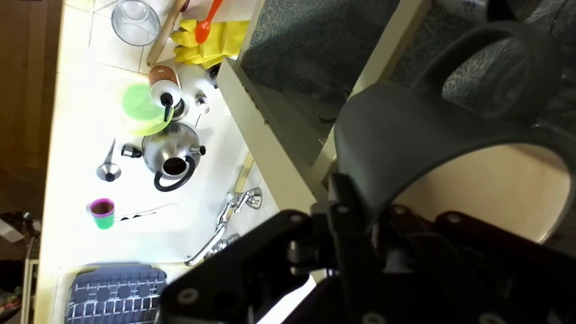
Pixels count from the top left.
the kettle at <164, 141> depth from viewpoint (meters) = 1.074
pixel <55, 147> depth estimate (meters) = 0.848
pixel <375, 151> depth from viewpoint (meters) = 0.146
